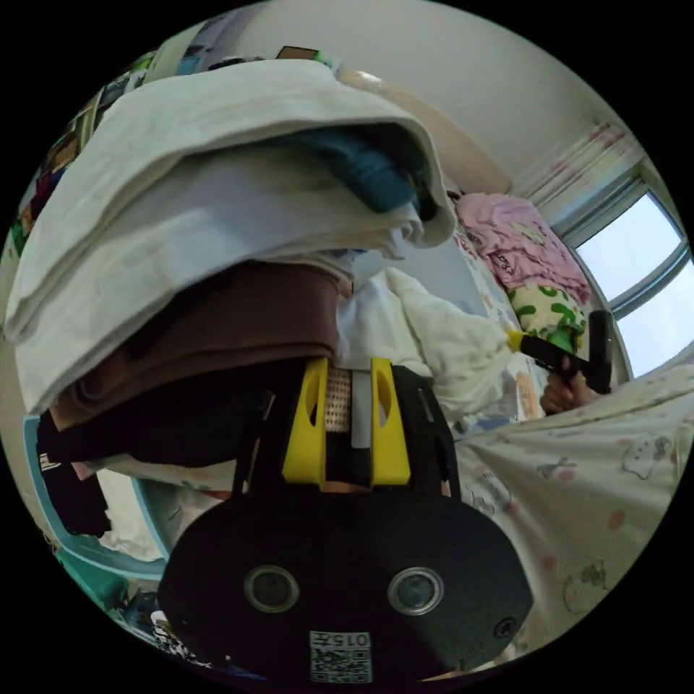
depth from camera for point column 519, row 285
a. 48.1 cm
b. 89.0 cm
b. 89.0 cm
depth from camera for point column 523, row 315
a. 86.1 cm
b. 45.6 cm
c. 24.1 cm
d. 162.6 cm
a. 86.1 cm
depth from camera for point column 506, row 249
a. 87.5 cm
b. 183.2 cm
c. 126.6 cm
a. 87.5 cm
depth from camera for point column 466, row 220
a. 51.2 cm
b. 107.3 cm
b. 107.3 cm
